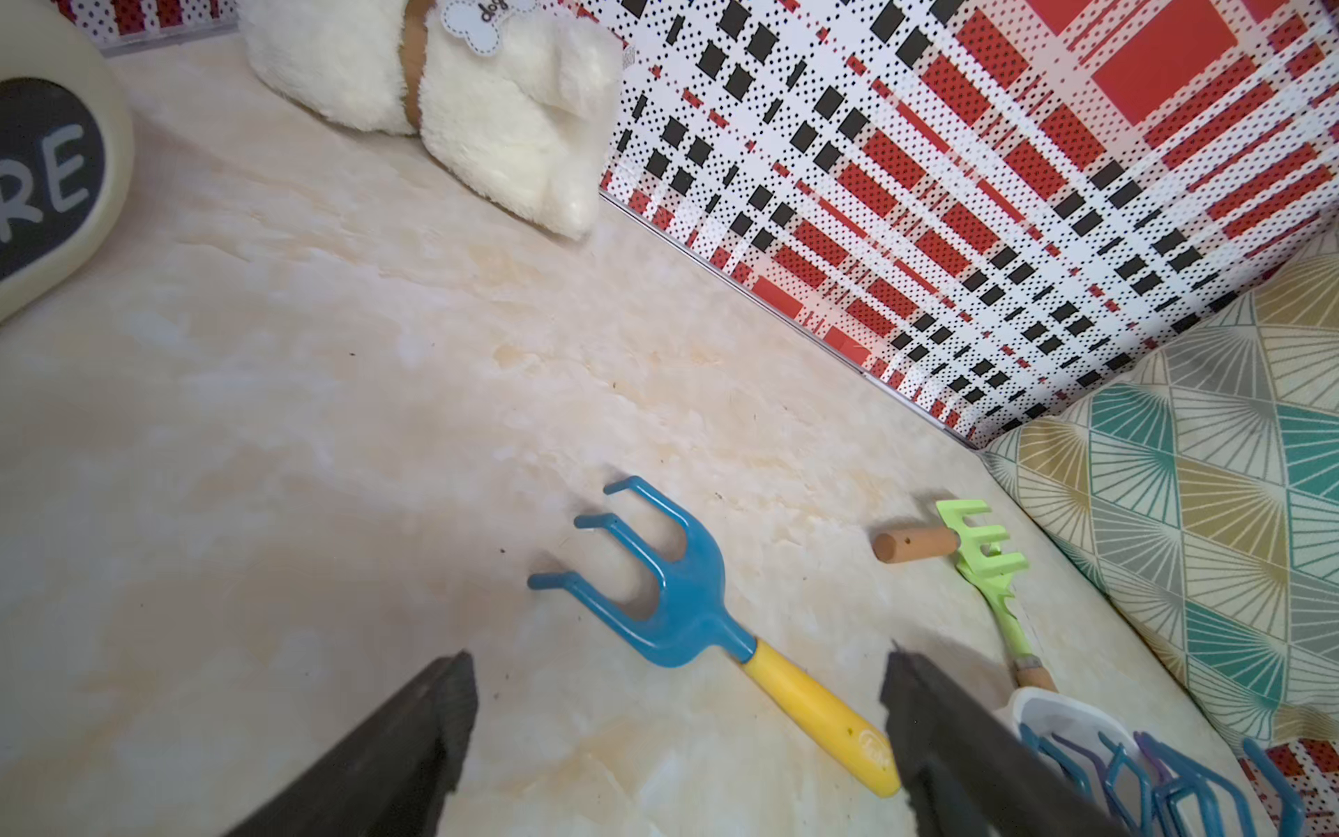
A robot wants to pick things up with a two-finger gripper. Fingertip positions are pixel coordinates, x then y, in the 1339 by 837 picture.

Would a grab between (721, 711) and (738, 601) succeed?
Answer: Yes

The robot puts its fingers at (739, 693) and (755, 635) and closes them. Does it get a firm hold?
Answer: Yes

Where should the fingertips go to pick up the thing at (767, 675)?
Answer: [[727, 688], [746, 623]]

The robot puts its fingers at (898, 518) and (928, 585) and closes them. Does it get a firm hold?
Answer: Yes

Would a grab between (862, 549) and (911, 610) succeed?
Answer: No

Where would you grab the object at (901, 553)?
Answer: [[898, 525], [922, 577]]

